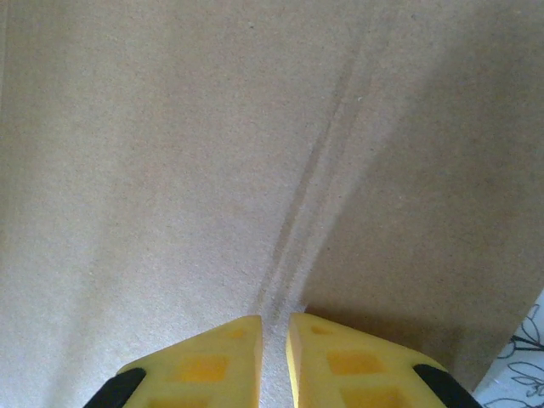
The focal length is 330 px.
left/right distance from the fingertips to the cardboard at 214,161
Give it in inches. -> left: 0.7in
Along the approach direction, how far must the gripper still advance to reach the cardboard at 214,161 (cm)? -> approximately 2.5cm
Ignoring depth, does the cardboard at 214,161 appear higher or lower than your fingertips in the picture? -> higher
